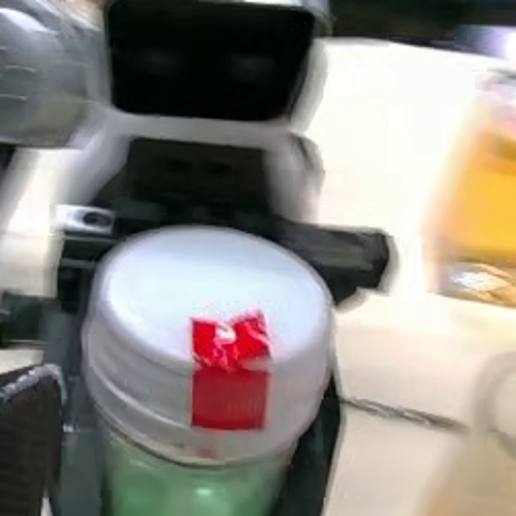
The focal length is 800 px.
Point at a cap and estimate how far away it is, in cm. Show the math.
Position in the image: (209, 318)
Edge pixels: (84, 345), (330, 345)
Size in pixels = 330 - 84 = 246 px
Physical size ≈ 3.6 cm
Depth = focal length × physical size / size in pixels = 800 × 3.6 / 246 = 11.7 cm
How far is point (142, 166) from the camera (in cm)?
18.6
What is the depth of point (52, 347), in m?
0.171
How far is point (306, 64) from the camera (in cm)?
15.8
